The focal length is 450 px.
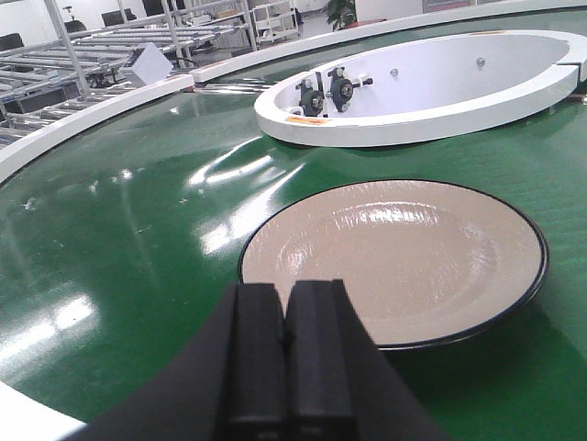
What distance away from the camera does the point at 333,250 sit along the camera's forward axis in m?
0.382

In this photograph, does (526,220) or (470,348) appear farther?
(526,220)

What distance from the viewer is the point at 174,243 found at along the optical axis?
1.683 ft

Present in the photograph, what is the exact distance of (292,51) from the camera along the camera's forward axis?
154.8cm

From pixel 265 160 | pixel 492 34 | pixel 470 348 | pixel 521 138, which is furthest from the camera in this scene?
pixel 492 34

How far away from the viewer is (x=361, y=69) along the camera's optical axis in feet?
3.578

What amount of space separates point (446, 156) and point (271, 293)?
508 millimetres

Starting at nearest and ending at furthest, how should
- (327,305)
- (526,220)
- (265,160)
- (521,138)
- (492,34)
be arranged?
(327,305) → (526,220) → (521,138) → (265,160) → (492,34)

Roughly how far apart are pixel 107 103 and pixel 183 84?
24.8 centimetres

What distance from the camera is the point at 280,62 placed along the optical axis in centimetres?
147.9

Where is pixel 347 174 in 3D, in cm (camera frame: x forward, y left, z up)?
(57.9, -8.3, 3.6)

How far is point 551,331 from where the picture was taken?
29.3 centimetres

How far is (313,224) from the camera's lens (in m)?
0.405

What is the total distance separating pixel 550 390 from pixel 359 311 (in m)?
0.119

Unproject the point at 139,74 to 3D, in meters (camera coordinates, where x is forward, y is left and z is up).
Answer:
(1.685, 0.530, 0.471)

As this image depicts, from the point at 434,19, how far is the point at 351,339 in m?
1.615

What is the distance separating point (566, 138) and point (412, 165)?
0.183 m

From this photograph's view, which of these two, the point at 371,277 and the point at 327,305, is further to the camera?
the point at 371,277

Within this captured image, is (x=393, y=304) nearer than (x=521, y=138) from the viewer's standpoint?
Yes

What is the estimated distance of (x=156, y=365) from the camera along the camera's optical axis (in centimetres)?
34.5

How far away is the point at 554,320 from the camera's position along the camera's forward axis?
30.0 cm

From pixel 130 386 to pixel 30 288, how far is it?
23.9 centimetres

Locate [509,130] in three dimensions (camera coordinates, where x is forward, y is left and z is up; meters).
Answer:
(0.602, -0.300, 0.094)
